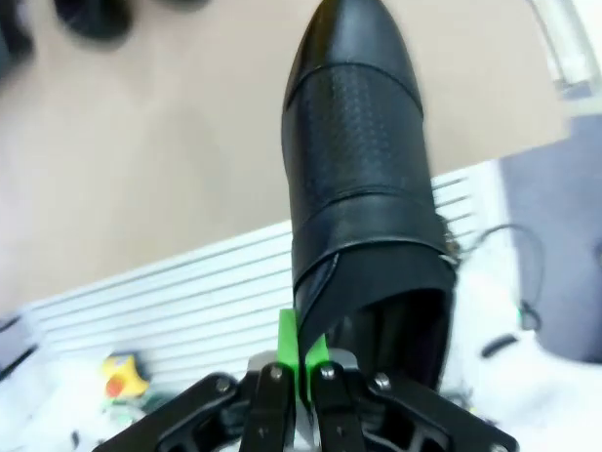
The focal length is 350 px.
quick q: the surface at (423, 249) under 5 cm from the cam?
no
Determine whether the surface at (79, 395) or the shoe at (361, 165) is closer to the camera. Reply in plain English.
In the comparison between the surface at (79, 395) and the shoe at (361, 165), the closer to the camera is the shoe at (361, 165).
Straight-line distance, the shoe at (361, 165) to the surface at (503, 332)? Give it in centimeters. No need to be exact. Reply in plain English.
The vector from the shoe at (361, 165) to the surface at (503, 332) has a length of 39 cm.
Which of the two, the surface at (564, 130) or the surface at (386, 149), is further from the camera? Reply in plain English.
Measured from the camera, the farther of the surface at (564, 130) and the surface at (386, 149) is the surface at (564, 130).
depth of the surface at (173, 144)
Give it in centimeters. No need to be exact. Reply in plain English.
The surface at (173, 144) has a depth from the camera of 39 cm.
